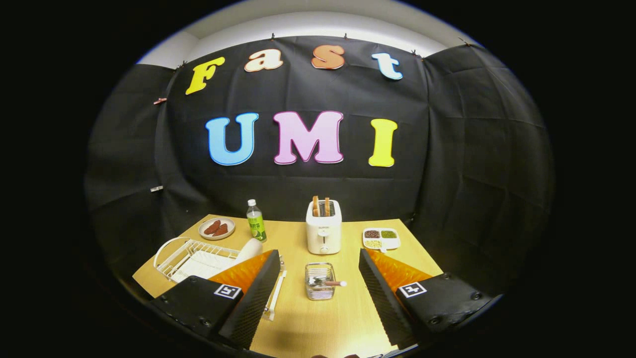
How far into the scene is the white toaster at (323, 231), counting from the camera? Roughly 49.6 cm.
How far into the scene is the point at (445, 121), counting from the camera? Roughly 69.4 cm.
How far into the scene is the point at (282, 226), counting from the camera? Roughly 75.3 cm.
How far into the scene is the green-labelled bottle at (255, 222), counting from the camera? Roughly 56.3 cm.
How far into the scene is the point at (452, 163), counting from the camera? Roughly 69.7 cm.
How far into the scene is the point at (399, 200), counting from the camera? Roughly 89.7 cm.
